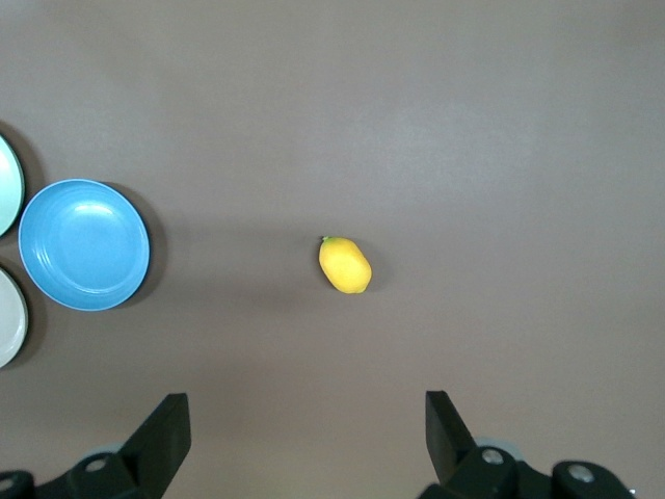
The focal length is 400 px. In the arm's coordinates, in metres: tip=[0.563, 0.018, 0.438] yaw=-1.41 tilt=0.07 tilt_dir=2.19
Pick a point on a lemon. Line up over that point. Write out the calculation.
Lemon: at (345, 265)
Spot straight below the gripper: (343, 252)
Error right in the picture ≈ 0.002 m
Error up in the picture ≈ -0.017 m
Picture right, in the arm's axes = (cos(yaw), sin(yaw)) = (cos(-1.41), sin(-1.41)) = (0.160, -0.987)
Picture up, in the arm's axes = (-sin(yaw), cos(yaw)) = (0.987, 0.160)
Move = error right · picture right + error up · picture up = 0.002 · (0.160, -0.987) + (-0.017) · (0.987, 0.160) = (-0.016, -0.005) m
Goal = tip + move = (0.563, 0.018) + (-0.016, -0.005) = (0.547, 0.013) m
Distance to move = √((-0.016)² + (-0.005)²) = 0.017 m
Lined up before moving (within 0.02 m)? 0.017 < 0.02, so yes
